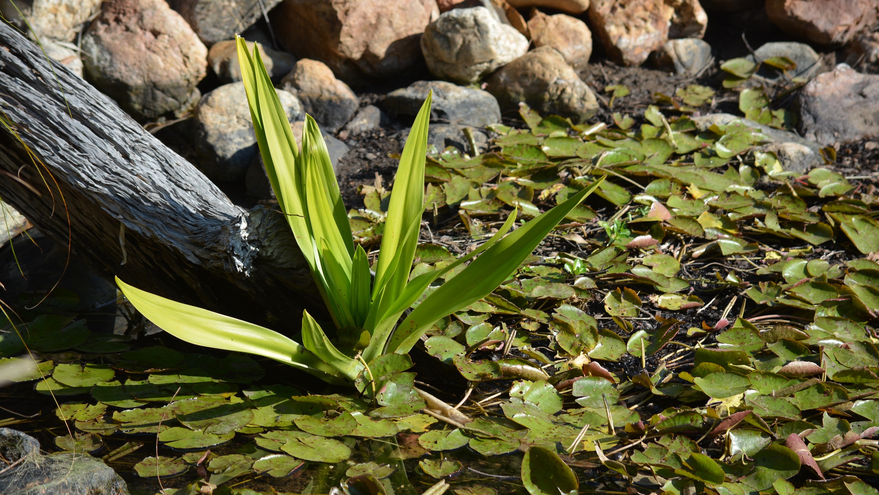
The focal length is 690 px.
The z-distance from the camera to the gray rock at (763, 129) is 55.5 in.
In this image, the depth of the green lily pad at (192, 438) is roughly 27.9 in.
The maximum extent of the pink-toned rock at (543, 86) is roughly 9.3 in.
